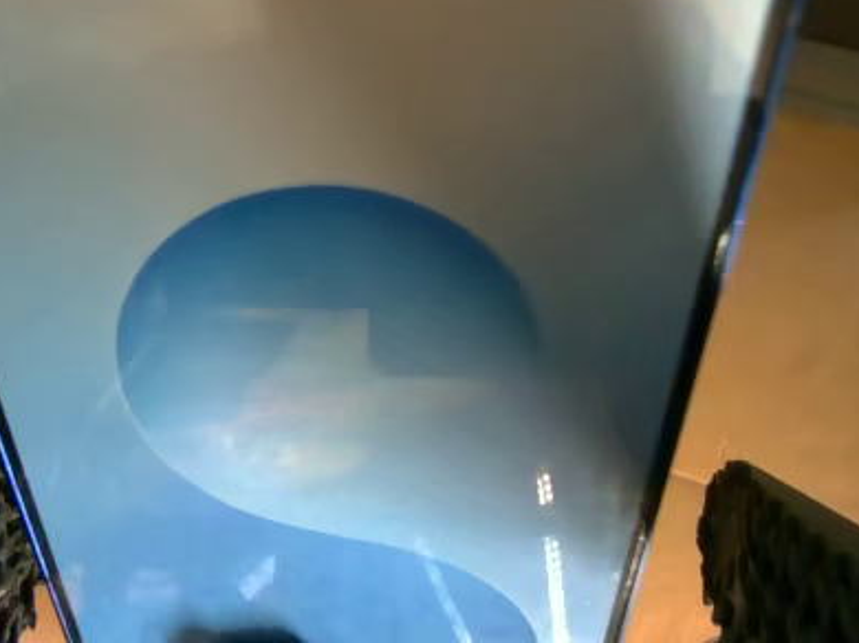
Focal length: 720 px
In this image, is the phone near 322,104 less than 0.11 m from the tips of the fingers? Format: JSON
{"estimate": true}
